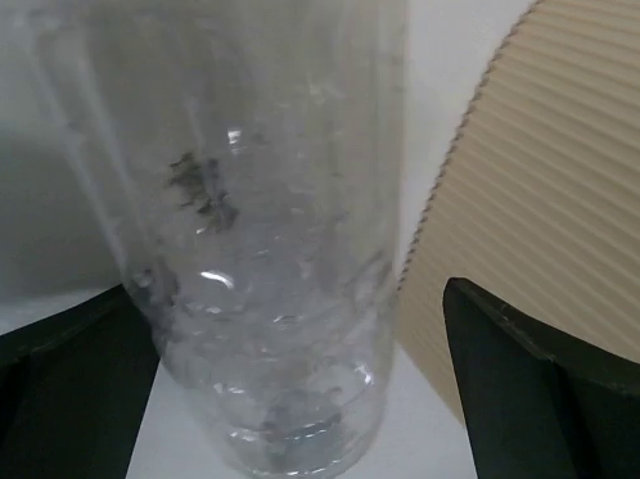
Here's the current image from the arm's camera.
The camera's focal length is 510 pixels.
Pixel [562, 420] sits 0.075 m from the camera.
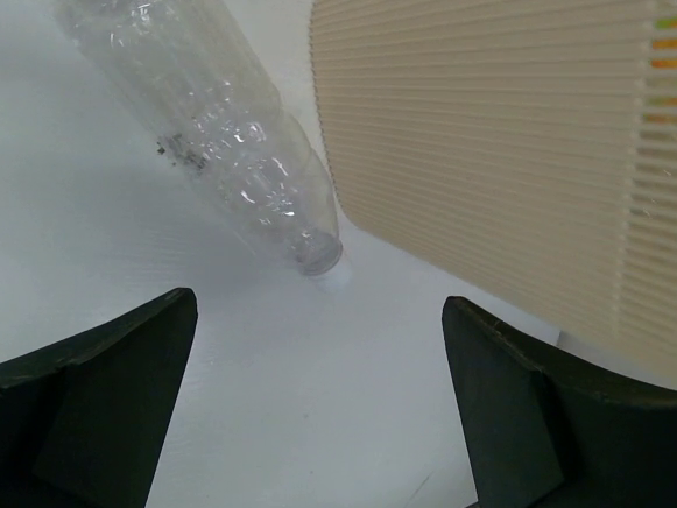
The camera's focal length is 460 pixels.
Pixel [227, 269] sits 0.292 m from the camera.
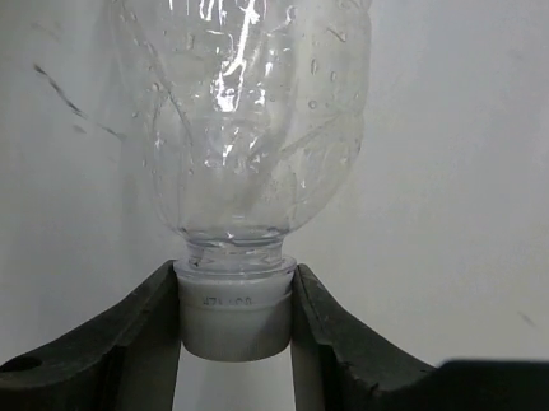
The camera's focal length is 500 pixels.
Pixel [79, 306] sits 0.179 m from the camera.
